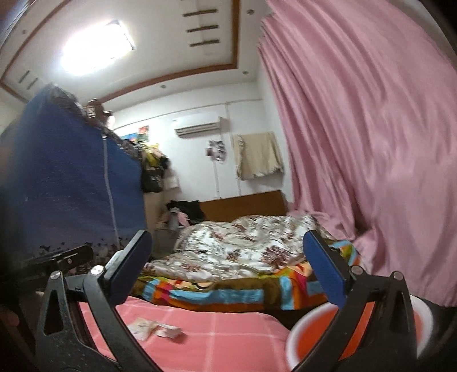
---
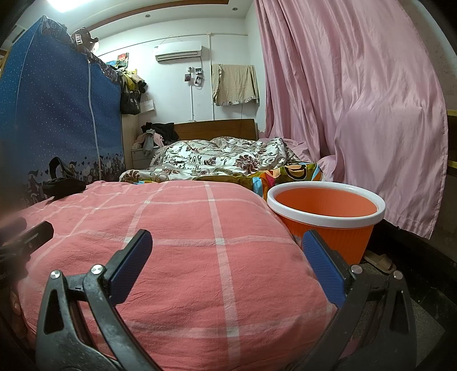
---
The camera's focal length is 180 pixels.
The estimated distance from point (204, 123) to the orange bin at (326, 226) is 2.67 m.
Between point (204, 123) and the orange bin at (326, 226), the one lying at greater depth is point (204, 123).
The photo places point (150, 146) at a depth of 2.21 m.
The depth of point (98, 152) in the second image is 1.18 m.
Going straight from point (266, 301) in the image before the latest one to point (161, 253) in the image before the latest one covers 1.84 m.
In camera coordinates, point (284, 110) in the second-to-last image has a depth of 1.69 m.
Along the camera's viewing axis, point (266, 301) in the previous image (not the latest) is 0.54 m out.
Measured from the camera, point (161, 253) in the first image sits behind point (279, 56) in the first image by 0.60 m.
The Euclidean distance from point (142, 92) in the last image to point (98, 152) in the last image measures 1.76 m.
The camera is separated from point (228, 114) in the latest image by 2.74 m.
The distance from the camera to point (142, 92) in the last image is 2.41 m.
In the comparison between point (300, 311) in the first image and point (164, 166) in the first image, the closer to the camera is point (300, 311) in the first image.
